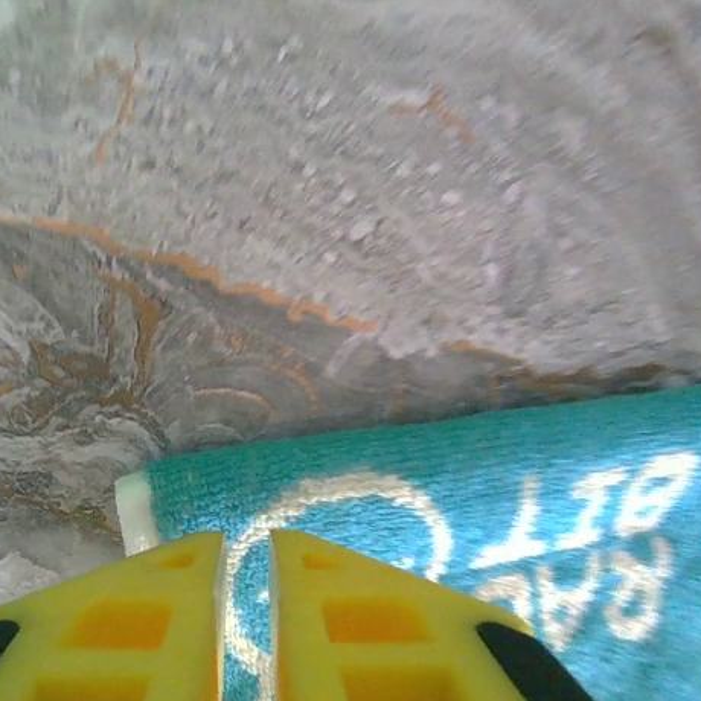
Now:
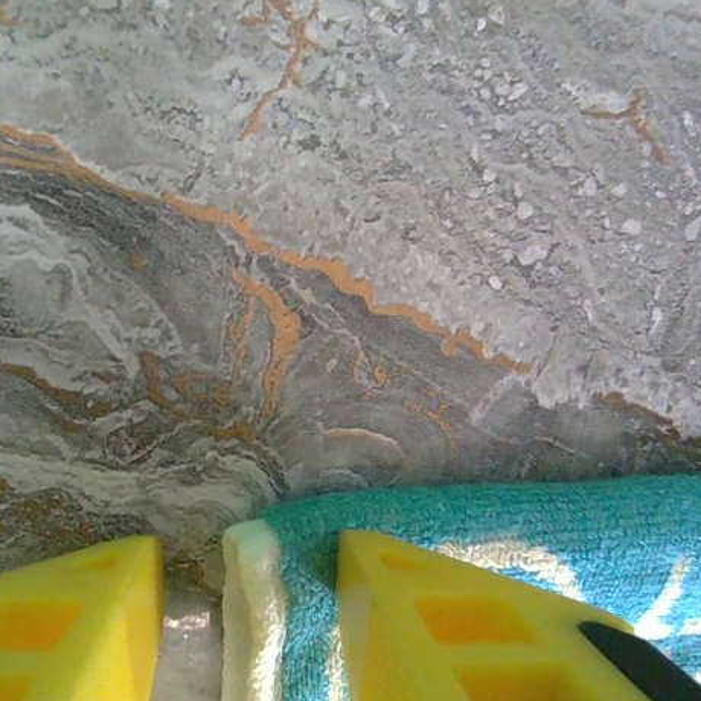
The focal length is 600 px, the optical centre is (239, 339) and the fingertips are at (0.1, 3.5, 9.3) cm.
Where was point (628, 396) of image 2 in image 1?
[476, 343]
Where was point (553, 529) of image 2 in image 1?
[400, 459]
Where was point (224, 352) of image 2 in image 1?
[99, 335]
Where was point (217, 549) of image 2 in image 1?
[114, 497]
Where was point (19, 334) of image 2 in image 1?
out of view
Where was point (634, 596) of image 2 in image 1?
[493, 515]
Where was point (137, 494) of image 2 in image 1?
[42, 454]
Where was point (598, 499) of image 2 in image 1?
[442, 431]
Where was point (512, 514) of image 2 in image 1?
[361, 450]
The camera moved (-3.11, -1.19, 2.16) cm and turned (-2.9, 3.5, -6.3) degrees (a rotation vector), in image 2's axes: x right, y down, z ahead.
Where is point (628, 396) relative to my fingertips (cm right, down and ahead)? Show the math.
Match in image 1: (476, 343)
Lens distortion: small
With the camera's turn undone = (476, 343) rotated by (2.9, -3.5, 6.3) degrees = (434, 336)
Parallax in x = 434 − 628 = -194 px
Pixels from centre = 434 − 239 = 195 px
Depth = (focal length × move right − pixels from centre × move ahead) ÷ parallax = (600 × (-3.11) − 195 × 2.16) ÷ (-194) = (-1866 − 421.2) ÷ (-194) = -2287.2 ÷ (-194) = 11.8 cm
Right of the camera ≈ 7.8 cm
Down from the camera ≈ 1.2 cm
Offset = (right, down, depth) − fingertips = (7.8, 1.2, 11.8) − (0.1, 3.5, 9.3) = (7.7, -2.3, 2.5) cm
Would closing now pinch that exact spot? no
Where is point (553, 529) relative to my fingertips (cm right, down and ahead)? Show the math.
Match in image 1: (400, 459)
Lens distortion: small
With the camera's turn undone = (400, 459) rotated by (2.9, -3.5, 6.3) degrees = (348, 441)
Parallax in x = 348 − 553 = -205 px
Pixels from centre = 348 − 239 = 109 px
Depth = (focal length × move right − pixels from centre × move ahead) ÷ parallax = (600 × (-3.11) − 109 × 2.16) ÷ (-205) = (-1866 − 235.44) ÷ (-205) = -2101.44 ÷ (-205) = 10.3 cm
Right of the camera = (x − centre x) × depth ÷ focal length = (553 − 239) × 10.3 ÷ 600 = 5.4 cm
Down from the camera = (y − centre y) × depth ÷ focal length = (529 − 339) × 10.3 ÷ 600 = 3.3 cm
Offset = (right, down, depth) − fingertips = (5.4, 3.3, 10.3) − (0.1, 3.5, 9.3) = (5.3, -0.2, 1.0) cm
Would closing now pinch that exact spot? no
